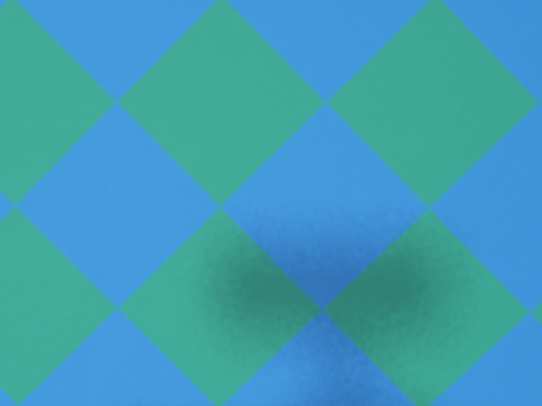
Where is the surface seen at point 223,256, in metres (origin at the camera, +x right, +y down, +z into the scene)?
(-0.017, 0.019, 0.265)

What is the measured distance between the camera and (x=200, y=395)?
0.265 m

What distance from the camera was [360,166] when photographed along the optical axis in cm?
26.7

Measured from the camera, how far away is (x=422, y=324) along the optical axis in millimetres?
269

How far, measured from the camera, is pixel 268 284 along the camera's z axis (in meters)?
0.266

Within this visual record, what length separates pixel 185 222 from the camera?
0.865ft

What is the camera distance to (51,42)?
0.853 feet

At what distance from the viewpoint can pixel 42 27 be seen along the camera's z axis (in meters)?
0.260

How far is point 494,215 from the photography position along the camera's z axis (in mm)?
270

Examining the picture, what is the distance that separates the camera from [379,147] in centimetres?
26.7
